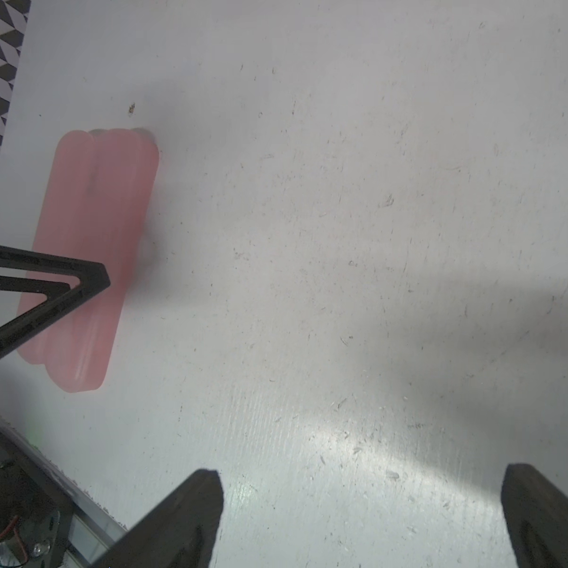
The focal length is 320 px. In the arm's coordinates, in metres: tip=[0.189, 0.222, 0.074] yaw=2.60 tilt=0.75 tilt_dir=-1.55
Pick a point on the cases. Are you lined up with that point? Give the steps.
Cases: pixel (95, 236)
Spot straight below the gripper: (401, 425)
Gap right in the image ≈ -0.255 m
Gap up in the image ≈ 0.117 m
Image right, in the arm's axes = (cos(yaw), sin(yaw)) = (cos(2.60), sin(2.60)) = (-0.857, 0.516)
Image up, in the arm's axes = (-sin(yaw), cos(yaw)) = (-0.516, -0.857)
Move = gap right · image right + gap up · image up = -0.255 · (-0.857, 0.516) + 0.117 · (-0.516, -0.857) = (0.158, -0.232) m
New position = tip + move = (0.189, 0.222) + (0.158, -0.232) = (0.347, -0.010) m
Length of the move = √(0.158² + (-0.232)²) = 0.281 m
Lined up (within 0.02 m)? 0.281 ≥ 0.02, so no
